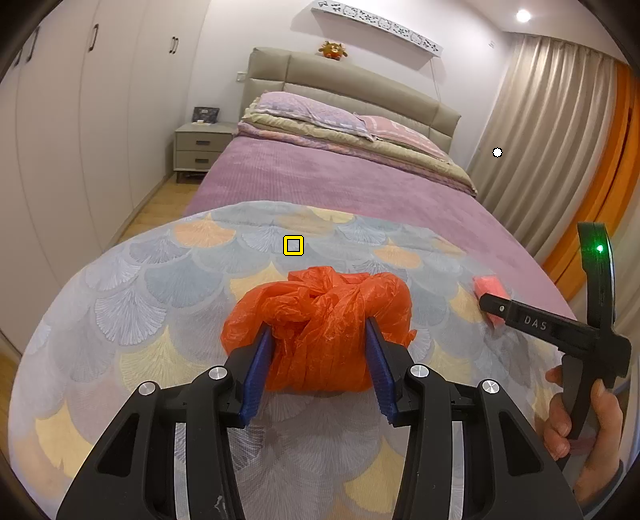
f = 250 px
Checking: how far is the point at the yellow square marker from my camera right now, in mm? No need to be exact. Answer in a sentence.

Relative to the camera, the point at the yellow square marker sits at a depth of 237 millimetres.

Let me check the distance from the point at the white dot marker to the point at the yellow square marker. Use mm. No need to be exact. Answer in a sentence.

distance from the point at the white dot marker to the point at the yellow square marker is roughly 2578 millimetres

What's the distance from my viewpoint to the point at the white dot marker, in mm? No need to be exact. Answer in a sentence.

The z-distance from the camera to the point at the white dot marker is 1765 millimetres.

